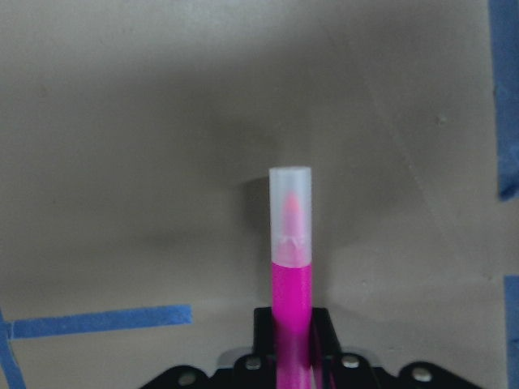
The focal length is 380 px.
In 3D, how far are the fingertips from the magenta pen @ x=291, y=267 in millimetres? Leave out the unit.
39

